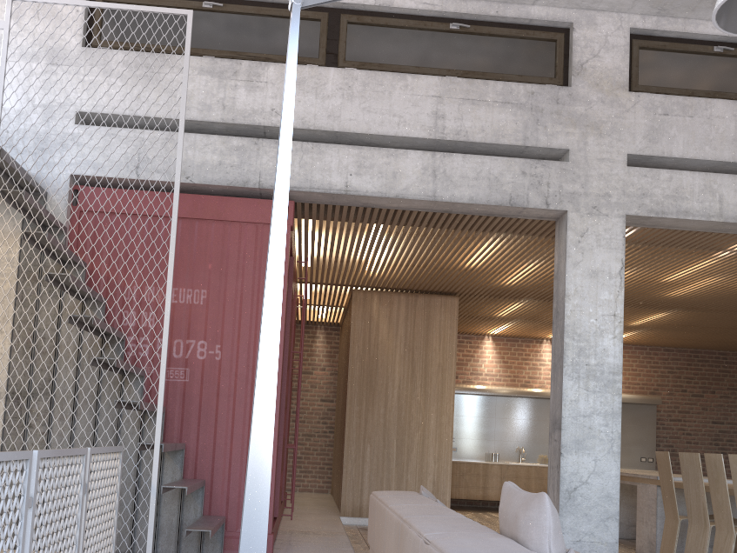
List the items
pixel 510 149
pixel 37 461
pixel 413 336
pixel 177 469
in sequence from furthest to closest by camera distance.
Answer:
pixel 413 336
pixel 510 149
pixel 177 469
pixel 37 461

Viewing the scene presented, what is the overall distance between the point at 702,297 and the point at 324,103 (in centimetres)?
616

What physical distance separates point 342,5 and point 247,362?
3.31m

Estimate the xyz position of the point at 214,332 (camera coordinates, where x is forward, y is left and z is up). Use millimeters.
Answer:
(6537, 1326, -483)

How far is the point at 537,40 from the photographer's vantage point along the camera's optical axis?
732 centimetres

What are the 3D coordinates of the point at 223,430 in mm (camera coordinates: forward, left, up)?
(6367, 1237, -1310)

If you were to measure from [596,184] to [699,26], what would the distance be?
5.93 ft

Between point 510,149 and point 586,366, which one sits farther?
point 510,149

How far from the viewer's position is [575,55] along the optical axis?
7202 millimetres

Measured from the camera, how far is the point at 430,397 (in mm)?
10349

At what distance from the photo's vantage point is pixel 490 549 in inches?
98.2

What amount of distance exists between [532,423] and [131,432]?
9342 mm

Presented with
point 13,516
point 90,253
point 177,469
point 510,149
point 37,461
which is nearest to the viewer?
point 13,516

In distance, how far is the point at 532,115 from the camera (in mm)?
7051

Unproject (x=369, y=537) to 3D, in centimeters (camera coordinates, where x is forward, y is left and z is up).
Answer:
(498, -1, -176)

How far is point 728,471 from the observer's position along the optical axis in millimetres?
14500

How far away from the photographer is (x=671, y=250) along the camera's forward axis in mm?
8041

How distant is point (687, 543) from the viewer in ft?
23.1

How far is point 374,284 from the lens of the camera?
10483 millimetres

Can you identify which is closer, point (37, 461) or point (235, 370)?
point (37, 461)

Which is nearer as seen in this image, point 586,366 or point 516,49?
point 586,366

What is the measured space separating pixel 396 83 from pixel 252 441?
5032 mm

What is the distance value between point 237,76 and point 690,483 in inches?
219
